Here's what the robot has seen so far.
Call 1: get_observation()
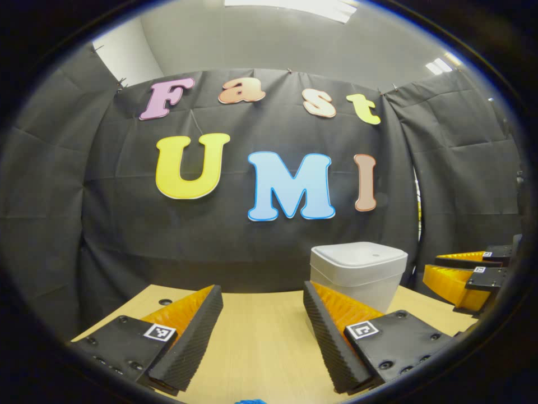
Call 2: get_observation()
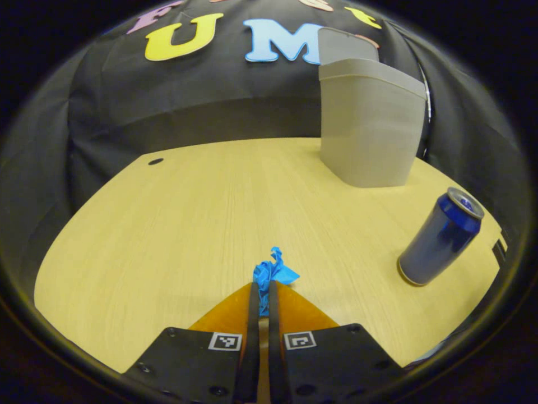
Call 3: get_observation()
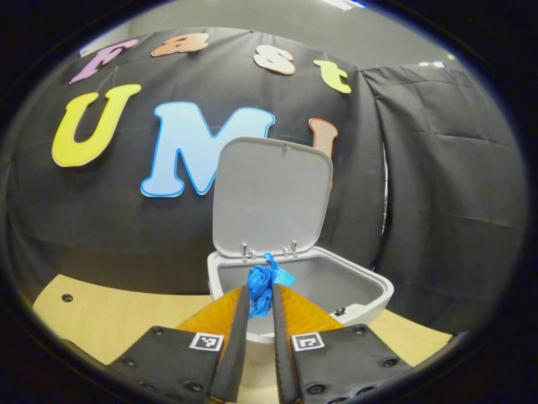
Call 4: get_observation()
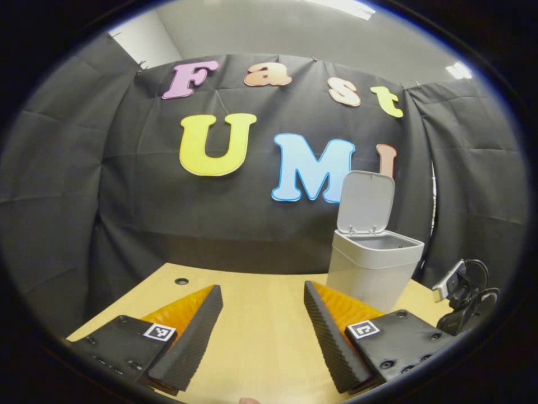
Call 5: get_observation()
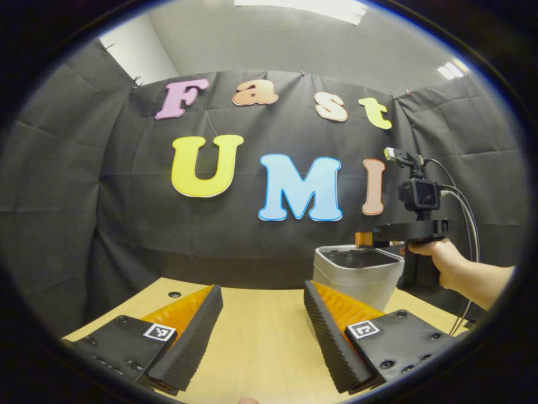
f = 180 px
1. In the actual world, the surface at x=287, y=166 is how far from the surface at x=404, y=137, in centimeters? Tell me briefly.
Approximately 92.8 centimetres.
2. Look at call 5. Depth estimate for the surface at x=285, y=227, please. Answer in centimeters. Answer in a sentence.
The surface at x=285, y=227 sits about 78.3 centimetres away.
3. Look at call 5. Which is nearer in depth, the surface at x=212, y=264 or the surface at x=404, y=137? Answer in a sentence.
The surface at x=212, y=264 is closer to the camera.
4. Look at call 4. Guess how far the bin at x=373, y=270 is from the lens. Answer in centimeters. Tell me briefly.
Close to 33.3 centimetres.
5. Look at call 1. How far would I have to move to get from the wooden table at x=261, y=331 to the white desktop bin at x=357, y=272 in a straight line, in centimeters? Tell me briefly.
Somewhere around 37.3 centimetres.
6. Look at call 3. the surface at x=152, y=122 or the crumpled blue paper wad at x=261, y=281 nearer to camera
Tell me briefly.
the crumpled blue paper wad at x=261, y=281
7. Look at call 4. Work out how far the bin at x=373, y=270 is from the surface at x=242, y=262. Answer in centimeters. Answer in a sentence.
I get 58.3 centimetres.
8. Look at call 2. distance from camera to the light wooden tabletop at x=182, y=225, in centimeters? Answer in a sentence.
It's about 24.3 centimetres away.
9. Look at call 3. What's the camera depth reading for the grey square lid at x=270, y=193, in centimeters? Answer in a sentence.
That's 29.7 centimetres.
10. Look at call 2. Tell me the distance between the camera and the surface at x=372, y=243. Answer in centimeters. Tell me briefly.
Estimated at 20.5 centimetres.
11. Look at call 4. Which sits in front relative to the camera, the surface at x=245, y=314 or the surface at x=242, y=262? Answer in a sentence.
The surface at x=245, y=314 is nearer the lens.
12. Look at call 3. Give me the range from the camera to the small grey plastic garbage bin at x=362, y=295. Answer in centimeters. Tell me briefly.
Looks like 20.7 centimetres.
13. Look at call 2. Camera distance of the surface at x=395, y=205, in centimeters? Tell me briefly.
Approximately 27.9 centimetres.
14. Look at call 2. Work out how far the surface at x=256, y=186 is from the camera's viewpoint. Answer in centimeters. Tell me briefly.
Maybe 33.6 centimetres.
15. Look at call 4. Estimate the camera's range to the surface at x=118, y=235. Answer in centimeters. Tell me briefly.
71.5 centimetres or so.
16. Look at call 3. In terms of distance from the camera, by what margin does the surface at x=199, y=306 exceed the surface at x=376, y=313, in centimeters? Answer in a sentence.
The gap is 29.6 centimetres.
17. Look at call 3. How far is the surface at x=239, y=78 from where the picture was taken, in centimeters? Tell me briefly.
Estimated at 50.0 centimetres.
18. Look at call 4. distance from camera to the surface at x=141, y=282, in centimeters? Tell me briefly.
Somewhere near 49.9 centimetres.
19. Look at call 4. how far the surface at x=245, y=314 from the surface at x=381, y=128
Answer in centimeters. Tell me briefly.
117.8 centimetres
